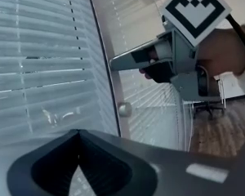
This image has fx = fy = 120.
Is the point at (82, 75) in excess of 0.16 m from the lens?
yes
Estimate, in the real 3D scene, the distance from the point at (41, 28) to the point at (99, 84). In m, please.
around 0.146 m
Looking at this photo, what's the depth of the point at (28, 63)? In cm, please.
around 12.2 cm
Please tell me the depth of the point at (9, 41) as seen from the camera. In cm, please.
around 9.6 cm
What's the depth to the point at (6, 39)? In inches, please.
around 3.6 in
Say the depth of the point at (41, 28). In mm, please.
around 134 mm
